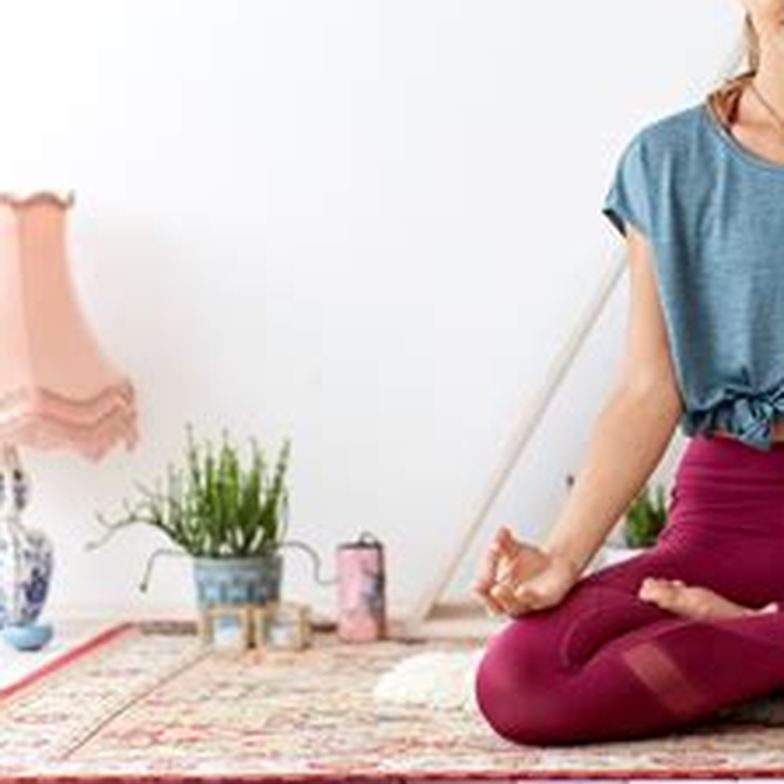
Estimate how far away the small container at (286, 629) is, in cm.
396.1
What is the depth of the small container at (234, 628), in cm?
396.9
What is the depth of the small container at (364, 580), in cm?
402.0
